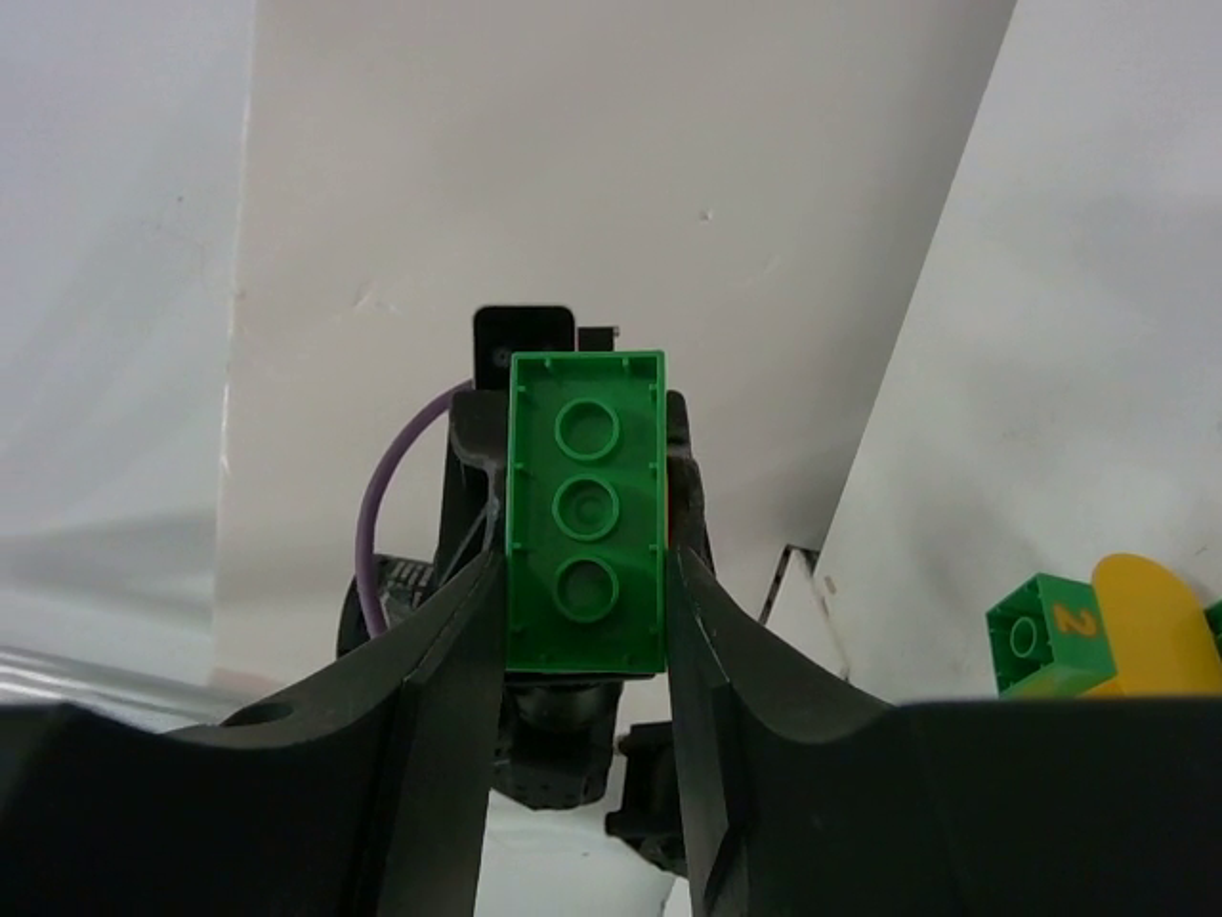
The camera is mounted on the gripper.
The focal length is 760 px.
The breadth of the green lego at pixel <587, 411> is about 31 mm.
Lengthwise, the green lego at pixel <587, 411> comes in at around 63 mm.
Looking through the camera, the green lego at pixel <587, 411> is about 155 mm away.
